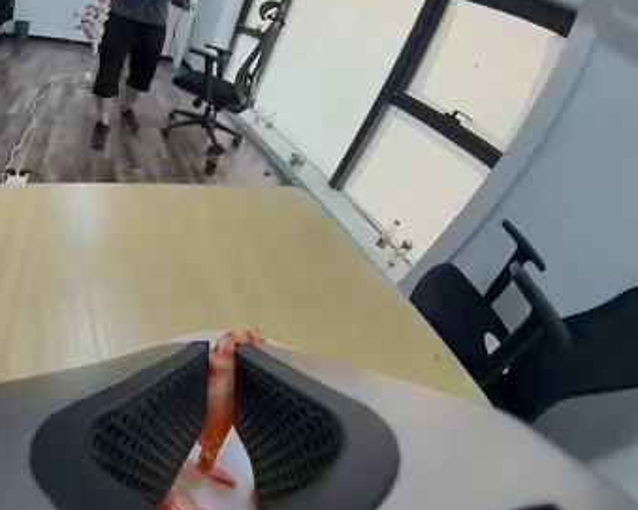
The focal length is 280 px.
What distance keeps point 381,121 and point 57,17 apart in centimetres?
435.6

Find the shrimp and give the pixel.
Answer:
[206, 448]

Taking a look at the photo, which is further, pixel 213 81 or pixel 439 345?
pixel 213 81

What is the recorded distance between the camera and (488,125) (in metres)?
1.506

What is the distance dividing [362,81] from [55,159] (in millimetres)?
2190

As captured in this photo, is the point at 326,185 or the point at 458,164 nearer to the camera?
the point at 458,164

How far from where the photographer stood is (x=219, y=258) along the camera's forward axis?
0.233m

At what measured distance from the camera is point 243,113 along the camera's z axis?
8.565 feet

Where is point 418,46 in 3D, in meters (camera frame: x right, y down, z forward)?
(0.734, -1.301, 1.597)

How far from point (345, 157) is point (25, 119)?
235.8 cm

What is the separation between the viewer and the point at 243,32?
2841 millimetres

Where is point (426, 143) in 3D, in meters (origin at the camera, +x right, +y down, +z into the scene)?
(0.720, -0.685, 1.786)

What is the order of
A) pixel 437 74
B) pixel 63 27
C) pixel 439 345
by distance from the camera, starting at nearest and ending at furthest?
pixel 439 345, pixel 437 74, pixel 63 27

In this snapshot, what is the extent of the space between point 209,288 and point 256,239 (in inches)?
3.26

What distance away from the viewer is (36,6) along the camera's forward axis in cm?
156.4

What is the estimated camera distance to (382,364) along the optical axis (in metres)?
0.246

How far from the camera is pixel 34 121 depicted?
43.55 inches

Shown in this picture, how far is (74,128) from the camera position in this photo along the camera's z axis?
1284 mm
